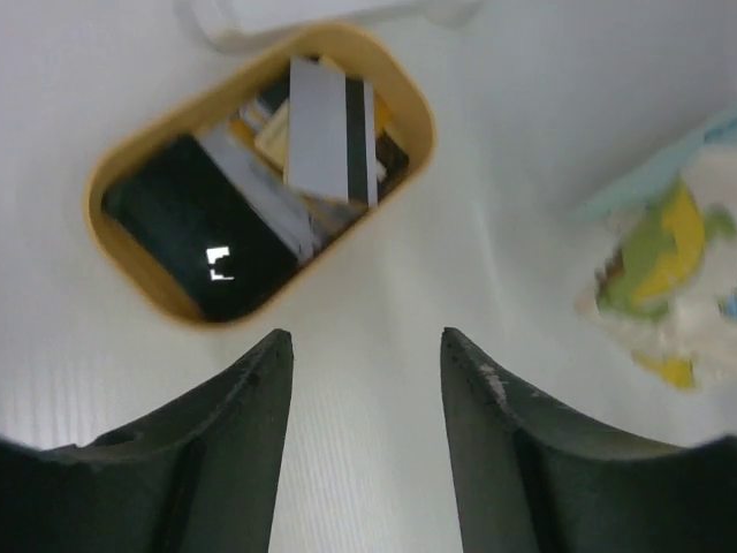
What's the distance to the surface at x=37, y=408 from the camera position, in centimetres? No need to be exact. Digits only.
23
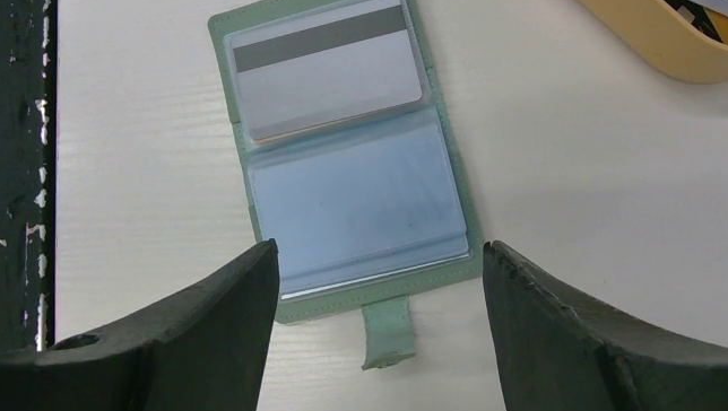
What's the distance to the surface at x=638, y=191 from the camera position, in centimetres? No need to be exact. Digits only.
22
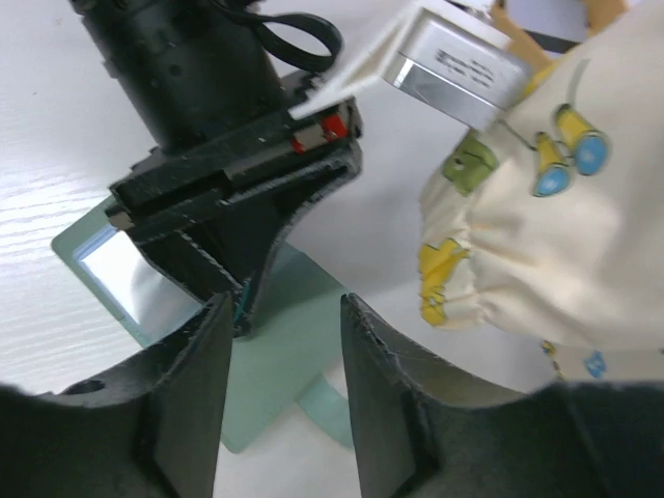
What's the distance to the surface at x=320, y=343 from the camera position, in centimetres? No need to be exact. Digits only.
27
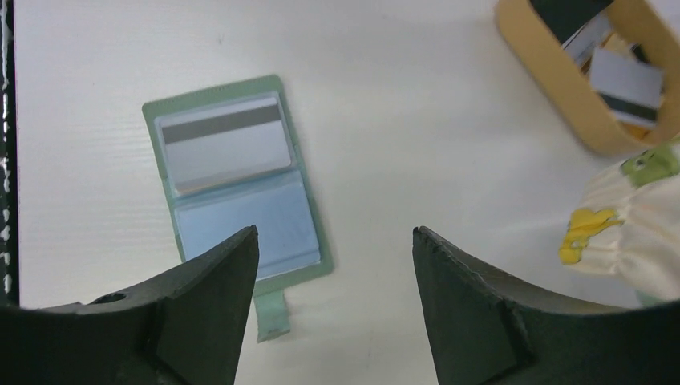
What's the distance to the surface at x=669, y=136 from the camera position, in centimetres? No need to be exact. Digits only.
29
